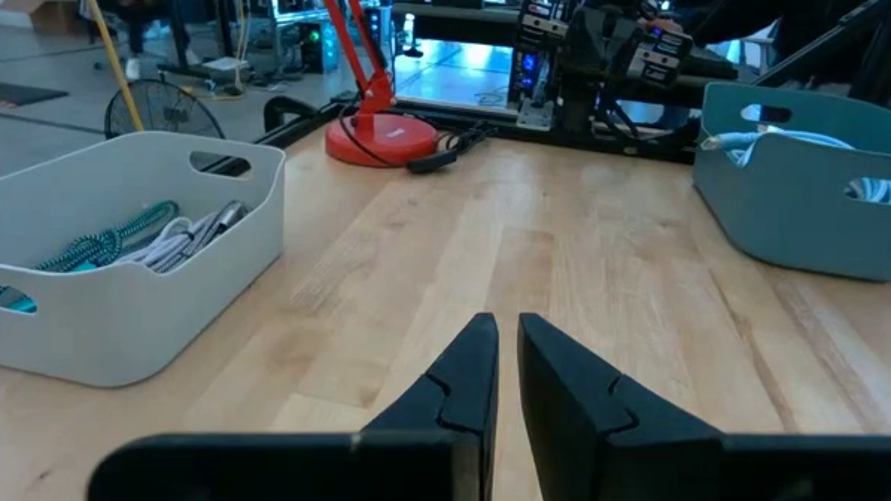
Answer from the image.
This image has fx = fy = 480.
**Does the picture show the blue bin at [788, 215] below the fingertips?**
no

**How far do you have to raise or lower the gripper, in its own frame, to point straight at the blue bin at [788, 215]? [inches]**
down 2.6 in

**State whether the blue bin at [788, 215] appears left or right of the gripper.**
right

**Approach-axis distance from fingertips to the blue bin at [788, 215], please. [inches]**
12.6 in

